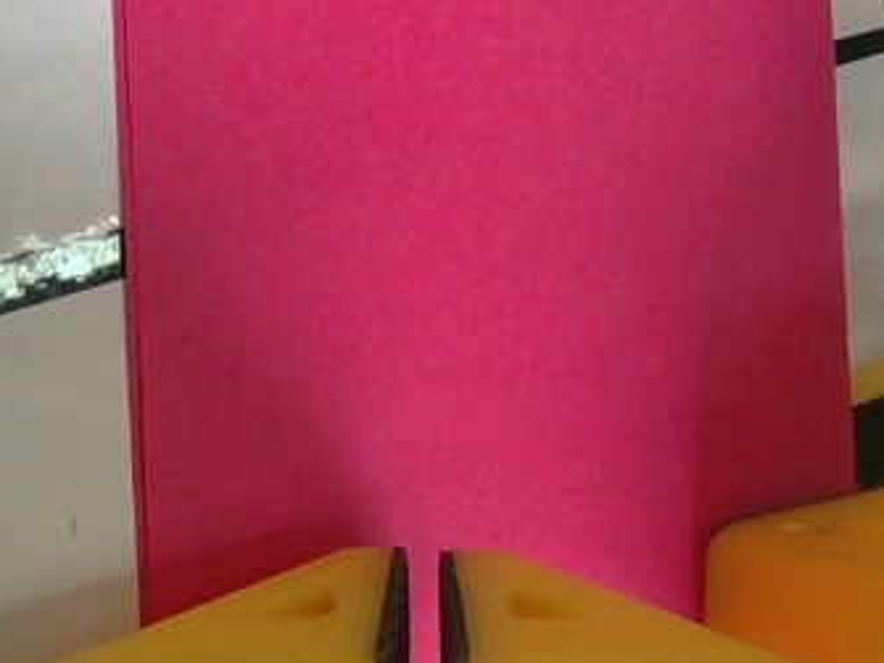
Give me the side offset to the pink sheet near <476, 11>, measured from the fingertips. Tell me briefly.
Something like 5mm to the right.
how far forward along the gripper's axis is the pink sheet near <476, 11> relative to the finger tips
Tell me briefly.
About 38mm, forward only.
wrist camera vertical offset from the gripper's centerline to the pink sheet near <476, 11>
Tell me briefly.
43mm up.
